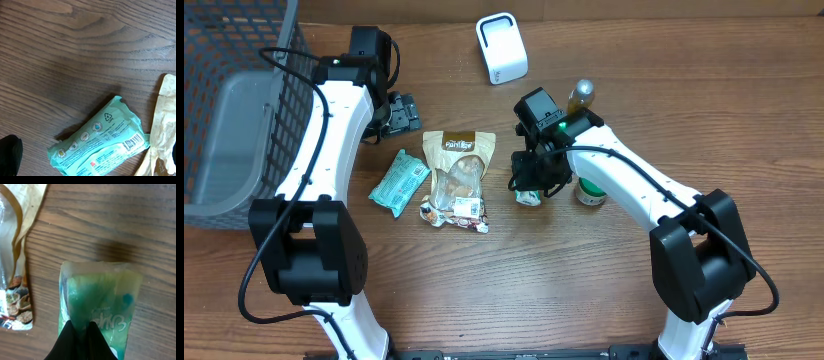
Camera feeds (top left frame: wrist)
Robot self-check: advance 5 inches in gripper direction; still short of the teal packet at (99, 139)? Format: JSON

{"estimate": false}

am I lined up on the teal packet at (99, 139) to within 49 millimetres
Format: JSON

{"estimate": false}

